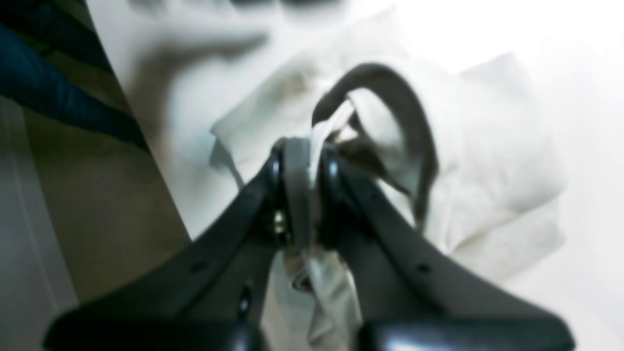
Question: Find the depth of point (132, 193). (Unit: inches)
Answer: 49.4in

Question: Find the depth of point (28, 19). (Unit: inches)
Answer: 30.3in

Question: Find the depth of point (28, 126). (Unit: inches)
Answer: 53.5in

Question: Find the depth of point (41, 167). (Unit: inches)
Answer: 52.8in

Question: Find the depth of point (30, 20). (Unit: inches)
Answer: 30.5in

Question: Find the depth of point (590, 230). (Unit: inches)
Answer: 7.6in

